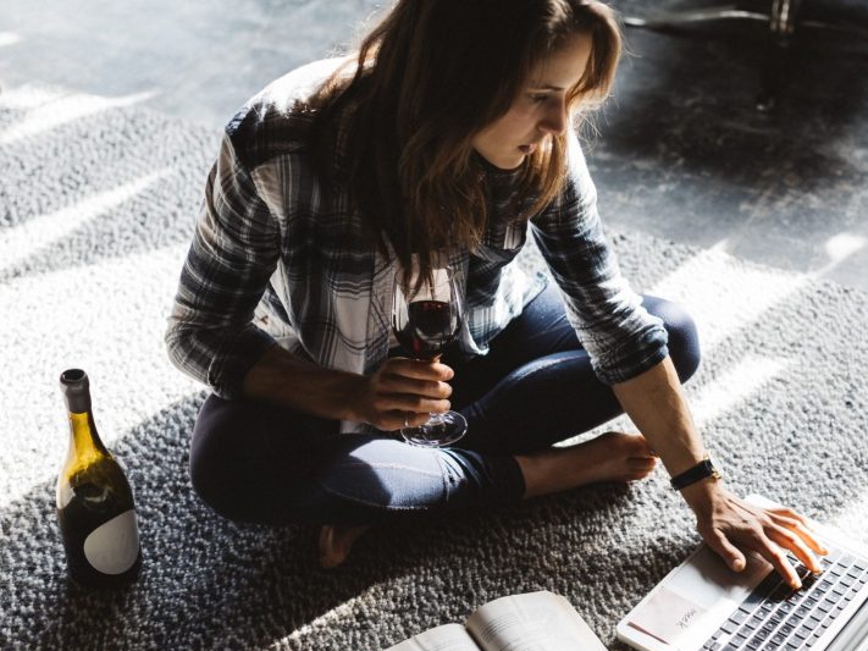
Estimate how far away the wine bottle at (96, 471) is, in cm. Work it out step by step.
Edges: (75, 368), (107, 585)
True size ≈ 24.5 cm
Size in pixels = √((107 - 75)² + (585 - 368)²) = 219 px
Focal length ≈ 1170 px
Distance from the camera = focal length × true size / size in pixels = 1170 × 24.5 / 219 = 130.9 cm
